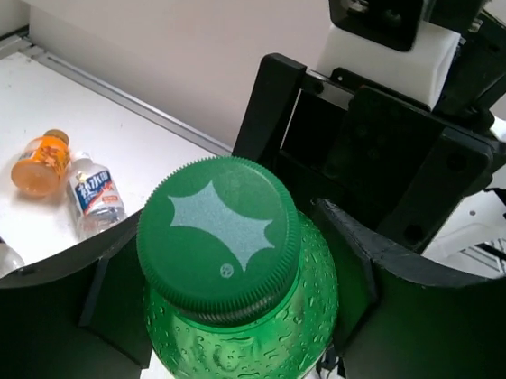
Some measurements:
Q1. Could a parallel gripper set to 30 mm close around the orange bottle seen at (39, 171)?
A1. no

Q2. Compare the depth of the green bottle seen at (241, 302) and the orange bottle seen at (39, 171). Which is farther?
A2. Given the green bottle seen at (241, 302) and the orange bottle seen at (39, 171), the farther one from the lens is the orange bottle.

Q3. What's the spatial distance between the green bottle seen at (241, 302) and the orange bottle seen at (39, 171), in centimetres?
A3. Straight-line distance, the green bottle seen at (241, 302) to the orange bottle seen at (39, 171): 51.9 cm.

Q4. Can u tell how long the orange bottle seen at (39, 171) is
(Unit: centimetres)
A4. Taking its longest dimension, the orange bottle seen at (39, 171) measures about 11.3 cm.

